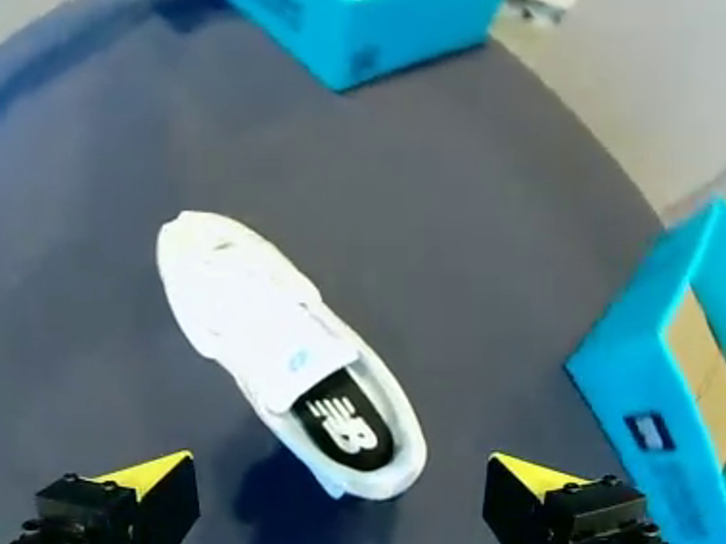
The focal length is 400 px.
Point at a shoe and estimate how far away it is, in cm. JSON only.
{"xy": [249, 313], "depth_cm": 26.2}
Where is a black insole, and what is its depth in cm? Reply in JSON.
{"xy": [336, 408], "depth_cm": 31.3}
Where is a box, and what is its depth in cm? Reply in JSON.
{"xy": [351, 39], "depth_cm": 36.3}
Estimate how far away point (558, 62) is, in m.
1.197
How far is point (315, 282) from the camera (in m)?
0.378
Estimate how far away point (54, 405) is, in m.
0.315
